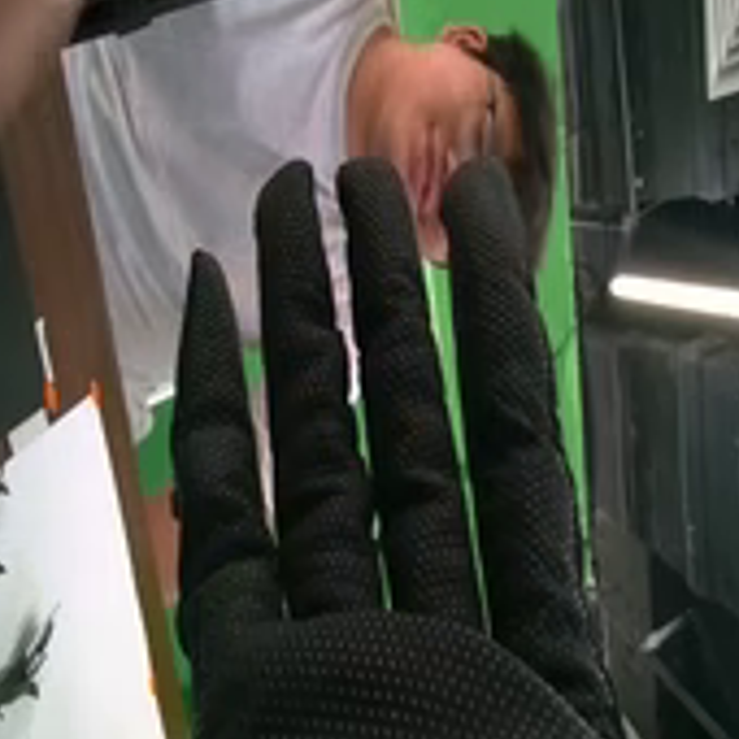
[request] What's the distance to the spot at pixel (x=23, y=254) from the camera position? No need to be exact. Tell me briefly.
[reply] Roughly 0.3m.
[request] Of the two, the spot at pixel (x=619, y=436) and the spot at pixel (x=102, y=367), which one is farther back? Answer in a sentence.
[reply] The spot at pixel (x=619, y=436) is the farther one.
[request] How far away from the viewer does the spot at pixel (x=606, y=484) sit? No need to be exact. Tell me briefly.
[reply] About 2.6m.
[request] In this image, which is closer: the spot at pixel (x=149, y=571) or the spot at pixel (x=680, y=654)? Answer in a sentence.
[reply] The nearer one is the spot at pixel (x=149, y=571).
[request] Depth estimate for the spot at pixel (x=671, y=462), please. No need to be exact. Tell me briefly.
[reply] 2.2m.
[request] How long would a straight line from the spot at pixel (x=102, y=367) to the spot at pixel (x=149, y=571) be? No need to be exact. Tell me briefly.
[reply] approx 0.1m
